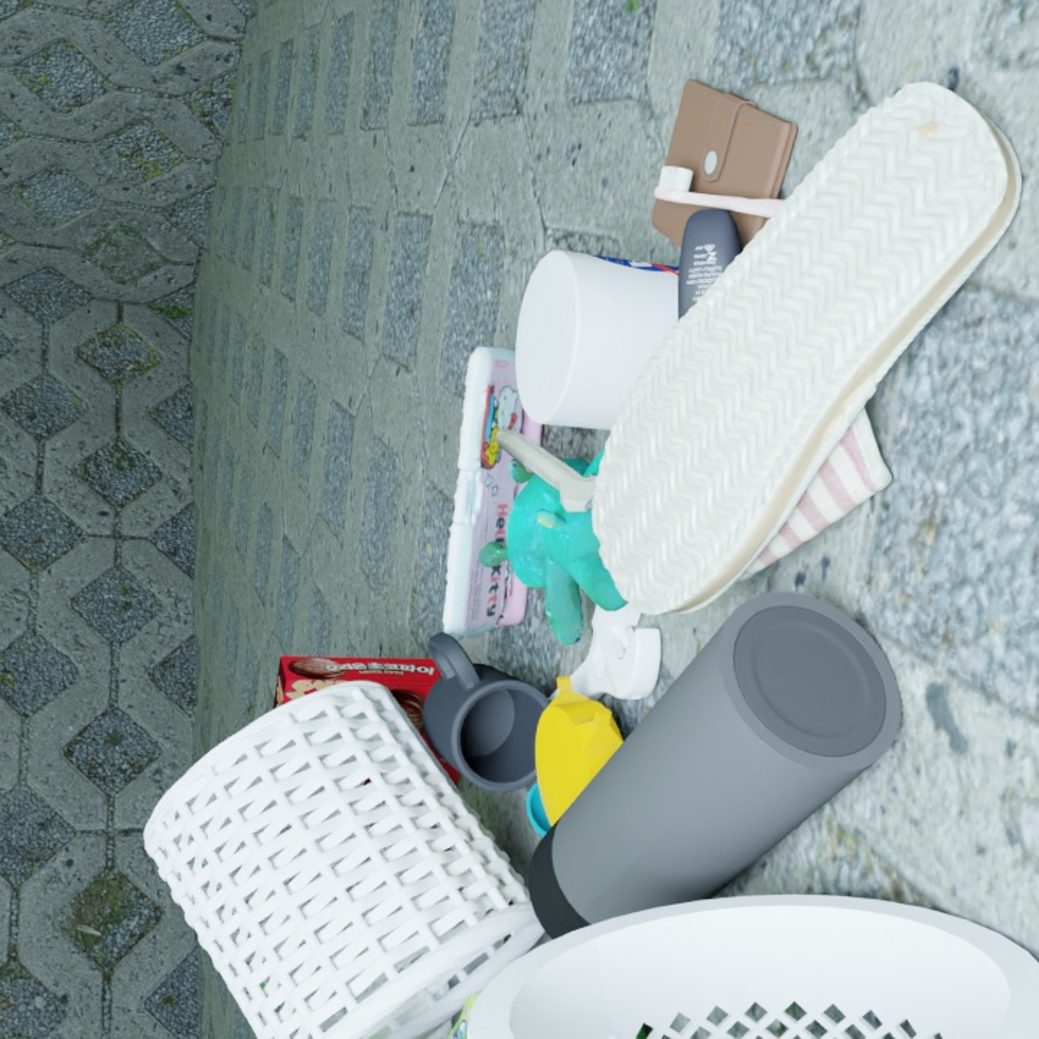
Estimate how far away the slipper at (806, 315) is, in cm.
57.2
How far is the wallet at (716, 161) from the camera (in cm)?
70.6
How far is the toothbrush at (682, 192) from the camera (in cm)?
64.4
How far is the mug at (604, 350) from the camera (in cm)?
72.9
